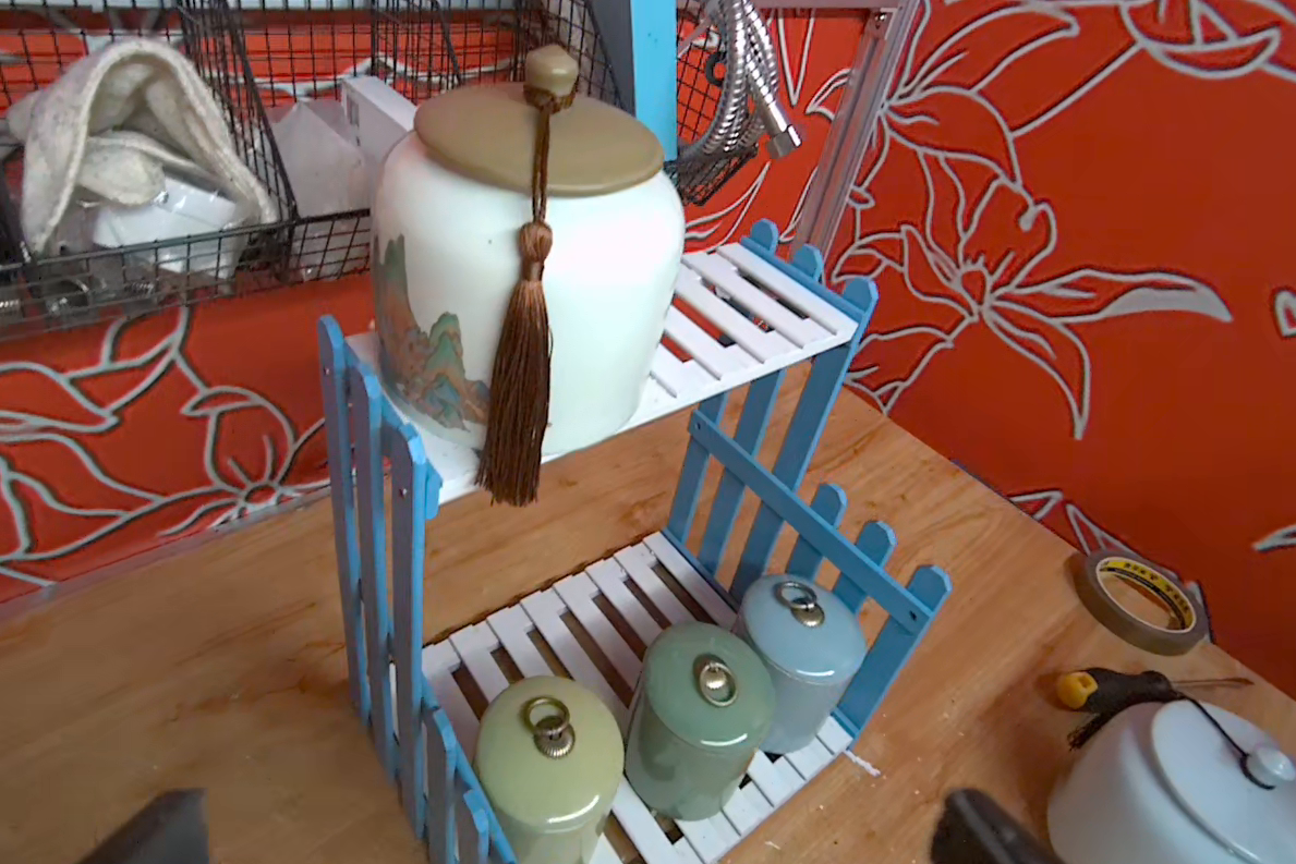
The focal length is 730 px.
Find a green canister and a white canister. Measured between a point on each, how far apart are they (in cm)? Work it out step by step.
Green canister: at (705, 698), depth ≈ 41.6 cm
White canister: at (1199, 826), depth ≈ 40.7 cm
Gap across the image ≈ 28.0 cm
Depth gap = 41.6 − 40.7 = 0.9 cm
Distance = √(gap across the image² + depth gap²) = √(28.0² + 0.9²) = 28.0 cm
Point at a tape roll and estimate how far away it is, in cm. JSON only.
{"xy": [1163, 640], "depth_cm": 63.3}
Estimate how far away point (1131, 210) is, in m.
0.693
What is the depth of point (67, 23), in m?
0.388
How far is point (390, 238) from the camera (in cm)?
26.9
